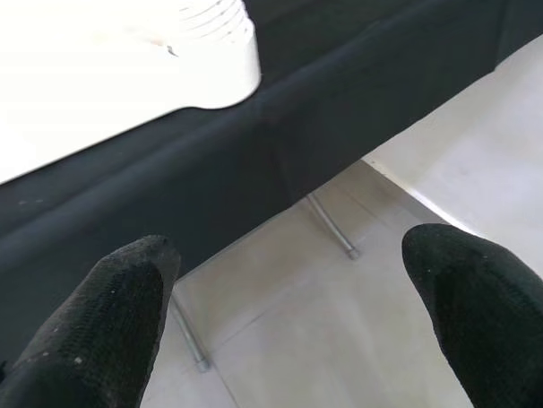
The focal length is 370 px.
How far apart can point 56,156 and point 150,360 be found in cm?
20.8

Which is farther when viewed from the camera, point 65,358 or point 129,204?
point 129,204

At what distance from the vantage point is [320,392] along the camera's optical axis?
0.788 m

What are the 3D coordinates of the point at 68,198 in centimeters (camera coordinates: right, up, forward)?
(-12.6, 0.3, 22.4)

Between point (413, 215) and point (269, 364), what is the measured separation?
1.688 ft

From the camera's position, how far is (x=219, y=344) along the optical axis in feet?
2.801

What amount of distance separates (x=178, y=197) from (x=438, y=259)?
0.201 metres

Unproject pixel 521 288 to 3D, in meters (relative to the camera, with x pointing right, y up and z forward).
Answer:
(0.044, -0.015, 0.064)

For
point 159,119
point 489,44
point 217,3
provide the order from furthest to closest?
point 489,44
point 159,119
point 217,3

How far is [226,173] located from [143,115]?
6.9 cm

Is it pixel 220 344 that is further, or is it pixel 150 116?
pixel 220 344

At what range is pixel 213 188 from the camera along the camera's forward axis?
0.268 m

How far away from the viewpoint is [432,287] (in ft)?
0.276

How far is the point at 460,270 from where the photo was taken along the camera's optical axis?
7.6 cm

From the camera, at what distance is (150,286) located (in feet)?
0.254

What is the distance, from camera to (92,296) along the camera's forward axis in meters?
0.067

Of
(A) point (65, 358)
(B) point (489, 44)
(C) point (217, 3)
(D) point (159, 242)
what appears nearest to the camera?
(A) point (65, 358)

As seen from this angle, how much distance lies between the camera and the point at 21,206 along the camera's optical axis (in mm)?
224

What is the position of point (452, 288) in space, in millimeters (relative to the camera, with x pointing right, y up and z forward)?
(38, -18, 77)

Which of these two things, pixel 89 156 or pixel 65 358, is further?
pixel 89 156

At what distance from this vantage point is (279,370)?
81.4 centimetres

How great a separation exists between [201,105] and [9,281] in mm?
164
